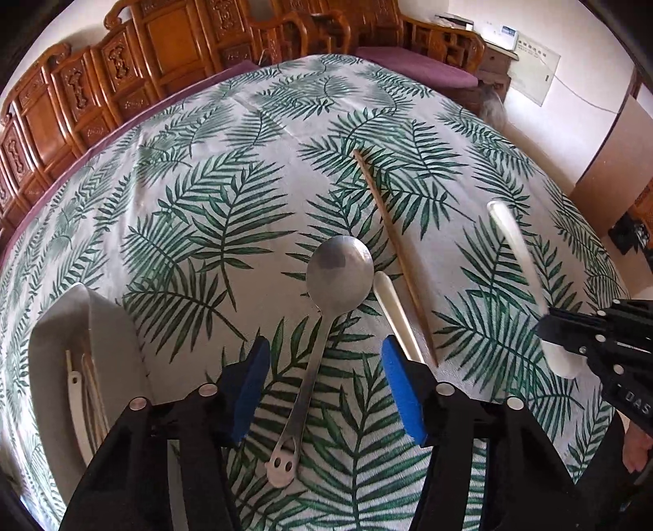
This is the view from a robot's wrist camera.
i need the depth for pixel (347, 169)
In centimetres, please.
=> about 22.1 cm
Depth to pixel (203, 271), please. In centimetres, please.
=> about 17.7 cm
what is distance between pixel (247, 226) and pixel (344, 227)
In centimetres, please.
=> about 7.8 cm
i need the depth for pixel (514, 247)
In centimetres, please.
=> about 13.3 cm
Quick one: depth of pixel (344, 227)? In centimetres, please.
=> about 19.0 cm
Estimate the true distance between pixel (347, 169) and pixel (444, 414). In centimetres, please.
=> about 21.4 cm
